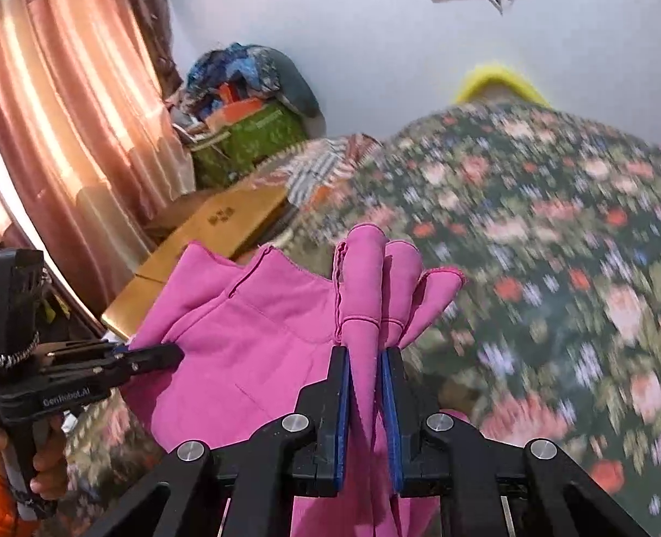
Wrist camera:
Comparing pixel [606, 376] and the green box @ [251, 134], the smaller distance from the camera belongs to pixel [606, 376].
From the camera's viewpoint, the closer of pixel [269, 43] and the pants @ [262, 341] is the pants @ [262, 341].
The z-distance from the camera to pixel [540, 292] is 23.1 centimeters.
